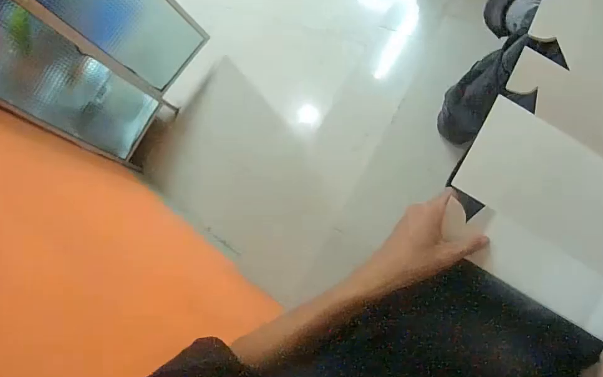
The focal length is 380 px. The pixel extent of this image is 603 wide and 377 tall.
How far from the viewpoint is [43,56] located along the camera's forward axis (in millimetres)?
1001

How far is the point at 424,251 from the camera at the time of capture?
0.354 m

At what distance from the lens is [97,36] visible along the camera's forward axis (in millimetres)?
1152

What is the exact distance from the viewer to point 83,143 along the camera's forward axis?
1281 millimetres

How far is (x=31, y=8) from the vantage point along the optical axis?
88.6cm

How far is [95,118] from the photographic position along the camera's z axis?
4.247 feet

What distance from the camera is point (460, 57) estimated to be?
0.842 meters

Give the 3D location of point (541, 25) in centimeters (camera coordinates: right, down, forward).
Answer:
(24.9, -15.9, 31.0)

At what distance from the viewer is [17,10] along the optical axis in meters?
0.846

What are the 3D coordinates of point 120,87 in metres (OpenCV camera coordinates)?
(-0.709, -0.371, 1.331)

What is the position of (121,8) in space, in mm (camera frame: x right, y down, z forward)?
(-659, -623, 1153)

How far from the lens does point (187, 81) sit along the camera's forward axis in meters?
1.577
